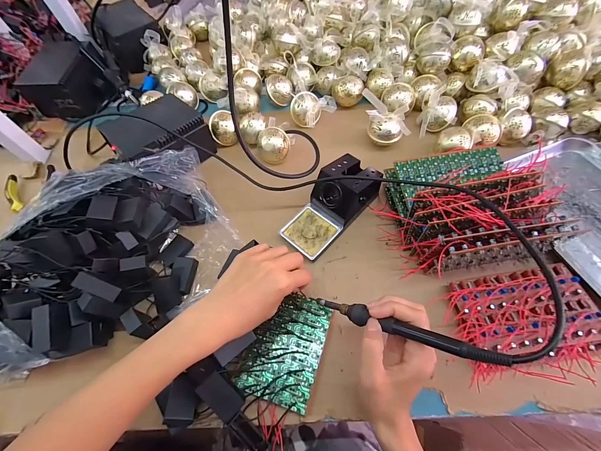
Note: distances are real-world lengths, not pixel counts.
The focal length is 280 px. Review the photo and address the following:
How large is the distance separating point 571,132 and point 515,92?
0.113 m

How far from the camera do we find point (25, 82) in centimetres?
53.2

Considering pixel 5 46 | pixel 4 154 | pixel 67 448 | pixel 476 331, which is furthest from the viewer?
pixel 5 46

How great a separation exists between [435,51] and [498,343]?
0.483 meters

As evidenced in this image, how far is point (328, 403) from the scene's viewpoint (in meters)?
0.324

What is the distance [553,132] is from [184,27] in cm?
80.6

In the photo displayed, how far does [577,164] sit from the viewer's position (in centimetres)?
46.0

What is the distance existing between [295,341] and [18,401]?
0.366m

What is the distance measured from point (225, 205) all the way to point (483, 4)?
58.6 centimetres

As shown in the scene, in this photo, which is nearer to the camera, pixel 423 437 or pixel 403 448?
pixel 403 448

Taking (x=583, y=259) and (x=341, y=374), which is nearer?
(x=341, y=374)

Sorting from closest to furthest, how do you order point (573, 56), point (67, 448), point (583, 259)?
1. point (67, 448)
2. point (583, 259)
3. point (573, 56)

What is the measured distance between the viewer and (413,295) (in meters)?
0.369

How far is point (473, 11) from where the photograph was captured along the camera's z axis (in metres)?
0.483

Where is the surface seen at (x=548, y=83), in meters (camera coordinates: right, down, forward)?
(0.437, -0.250, 0.495)

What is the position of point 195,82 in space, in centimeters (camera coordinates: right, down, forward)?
(-22.4, -30.4, 59.9)

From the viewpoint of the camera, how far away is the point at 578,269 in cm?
36.7

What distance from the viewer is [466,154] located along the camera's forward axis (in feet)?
1.386

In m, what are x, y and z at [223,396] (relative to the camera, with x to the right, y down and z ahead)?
(-0.082, 0.181, 0.297)

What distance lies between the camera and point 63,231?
35.5cm

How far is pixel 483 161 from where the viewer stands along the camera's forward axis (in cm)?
41.6

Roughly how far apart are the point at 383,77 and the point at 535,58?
0.240 m

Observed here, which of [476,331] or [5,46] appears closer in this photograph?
[476,331]
